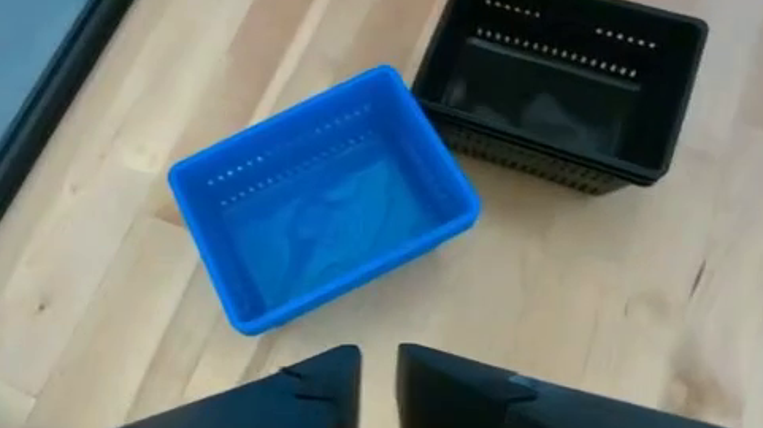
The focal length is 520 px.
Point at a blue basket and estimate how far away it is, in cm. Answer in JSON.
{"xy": [329, 195], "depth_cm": 36.7}
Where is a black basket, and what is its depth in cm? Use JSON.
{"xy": [554, 81], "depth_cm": 38.5}
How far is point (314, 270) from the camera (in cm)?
35.4
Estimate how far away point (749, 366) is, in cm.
32.3
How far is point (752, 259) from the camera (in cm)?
34.1
